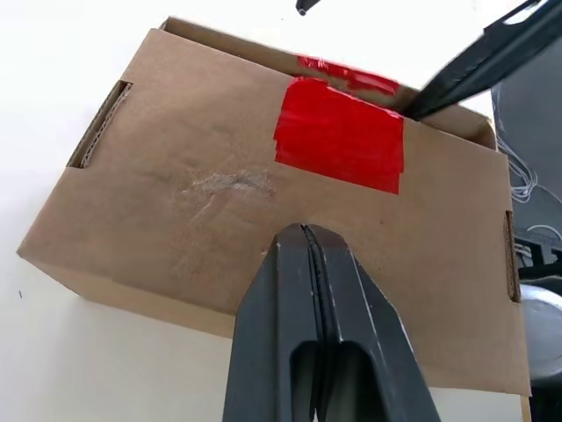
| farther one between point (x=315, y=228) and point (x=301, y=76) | point (x=301, y=76) |
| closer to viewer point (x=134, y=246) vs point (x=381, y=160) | point (x=134, y=246) |
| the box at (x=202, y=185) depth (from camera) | 99 millimetres |
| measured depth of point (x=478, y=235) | 114 millimetres |
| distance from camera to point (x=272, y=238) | 97 millimetres |
